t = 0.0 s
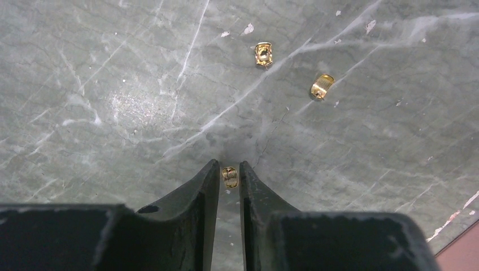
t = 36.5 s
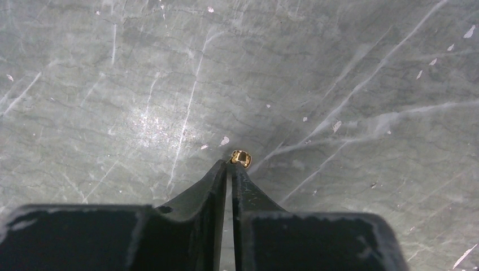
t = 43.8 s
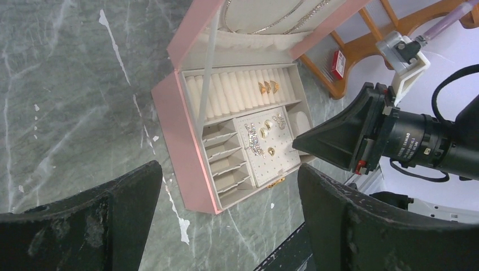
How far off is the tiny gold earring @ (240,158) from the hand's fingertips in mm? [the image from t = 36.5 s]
8 millimeters

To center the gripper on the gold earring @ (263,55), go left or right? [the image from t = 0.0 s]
right

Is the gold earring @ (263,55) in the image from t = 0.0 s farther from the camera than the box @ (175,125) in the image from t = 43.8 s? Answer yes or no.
no

